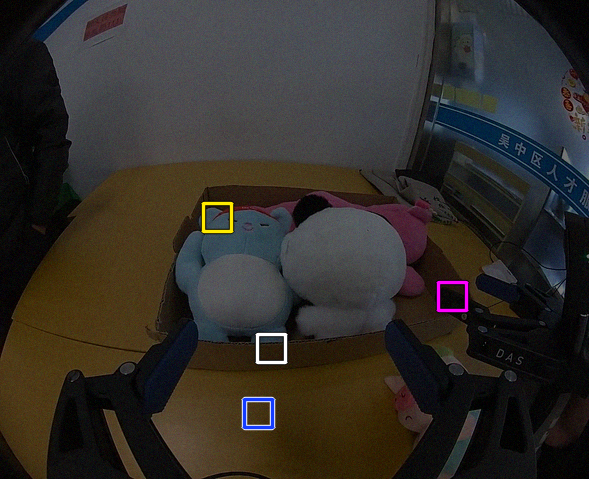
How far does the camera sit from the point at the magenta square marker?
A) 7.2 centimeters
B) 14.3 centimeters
B
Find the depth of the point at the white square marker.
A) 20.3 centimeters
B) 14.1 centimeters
A
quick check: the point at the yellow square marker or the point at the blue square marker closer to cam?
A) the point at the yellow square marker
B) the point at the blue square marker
B
